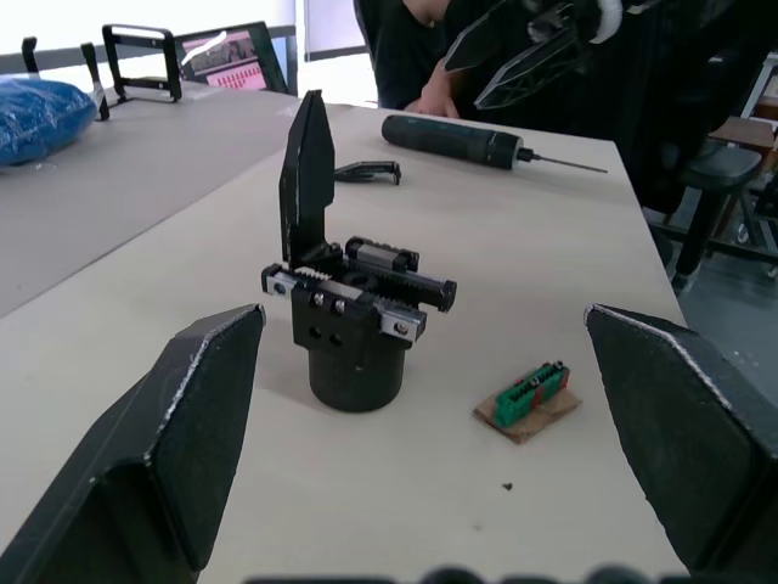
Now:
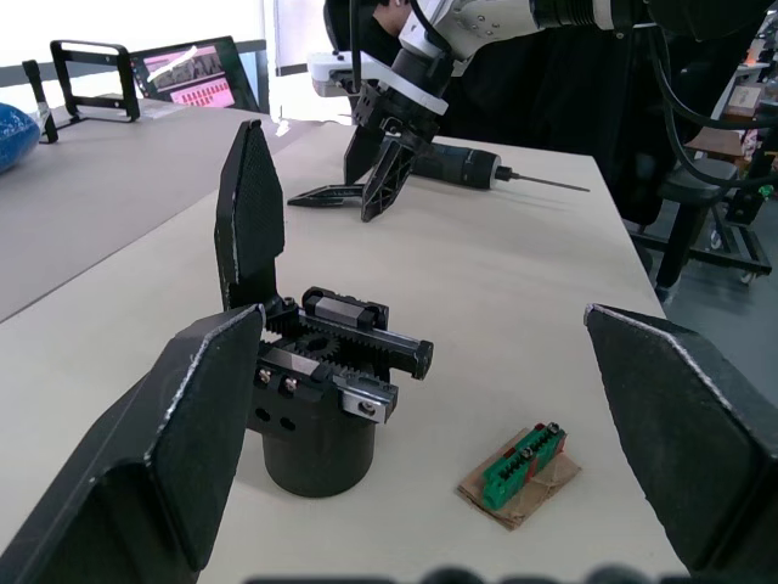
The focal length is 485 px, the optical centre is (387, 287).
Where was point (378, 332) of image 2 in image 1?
[410, 273]
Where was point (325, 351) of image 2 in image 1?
[366, 285]
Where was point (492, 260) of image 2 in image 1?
[511, 232]
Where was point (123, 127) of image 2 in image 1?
[166, 107]
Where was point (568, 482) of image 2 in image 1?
[570, 411]
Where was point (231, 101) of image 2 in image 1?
[263, 85]
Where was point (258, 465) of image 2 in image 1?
[303, 383]
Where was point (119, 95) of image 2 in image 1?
[163, 77]
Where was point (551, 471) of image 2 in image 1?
[555, 401]
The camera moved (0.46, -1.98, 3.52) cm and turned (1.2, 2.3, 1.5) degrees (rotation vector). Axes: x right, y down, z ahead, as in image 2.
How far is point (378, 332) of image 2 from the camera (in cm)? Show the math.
Same point in image 1: (410, 273)
Lens distortion: small
Corrected for the turn = (410, 273) rotated by (-1.2, -2.3, -1.5) degrees = (390, 283)
Disparity in y = 283 - 332 = -49 px
Pixels from centre = 283 - 287 = -4 px
Depth = (focal length × move down - pixels from centre × move ahead) / disparity = (485 × (-1.98) - (-4) × 3.52) / (-49) = (-960.3 - (-14.08)) / (-49) = -946.22 / (-49) = 19.3 cm
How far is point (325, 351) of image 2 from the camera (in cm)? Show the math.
Same point in image 1: (366, 285)
Lens distortion: small
Corrected for the turn = (366, 285) rotated by (-1.2, -2.3, -1.5) degrees = (347, 296)
Disparity in y = 296 - 351 = -55 px
Pixels from centre = 296 - 287 = 9 px
Depth = (focal length × move down - pixels from centre × move ahead) / disparity = (485 × (-1.98) - 9 × 3.52) / (-55) = (-960.3 - 31.68) / (-55) = -991.98 / (-55) = 18.0 cm
